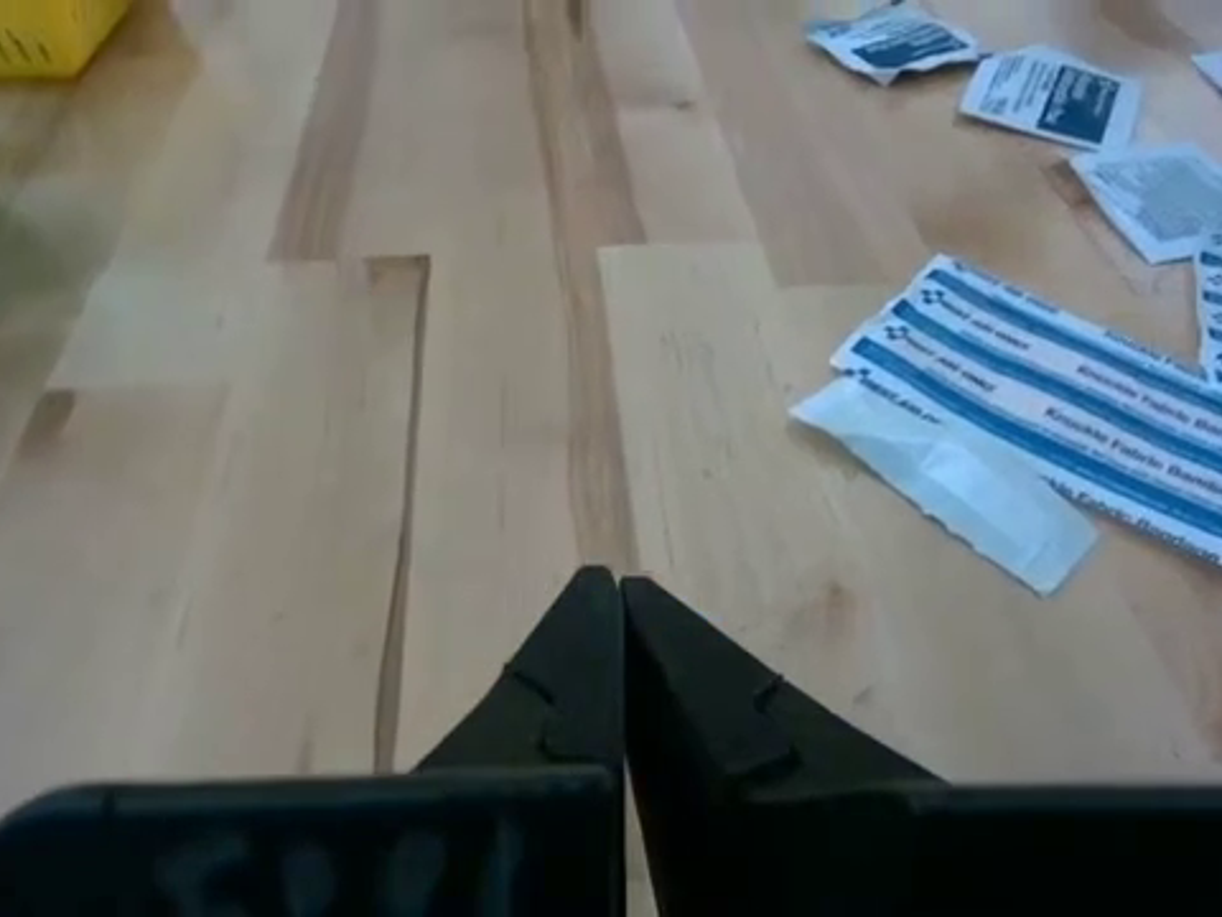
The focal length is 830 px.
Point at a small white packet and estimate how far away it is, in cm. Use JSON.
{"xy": [955, 472], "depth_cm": 16.6}
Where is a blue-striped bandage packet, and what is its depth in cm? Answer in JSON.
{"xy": [1164, 449], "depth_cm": 16.9}
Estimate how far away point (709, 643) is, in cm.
8.3
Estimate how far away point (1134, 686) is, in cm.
13.7
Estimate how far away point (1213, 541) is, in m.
0.15
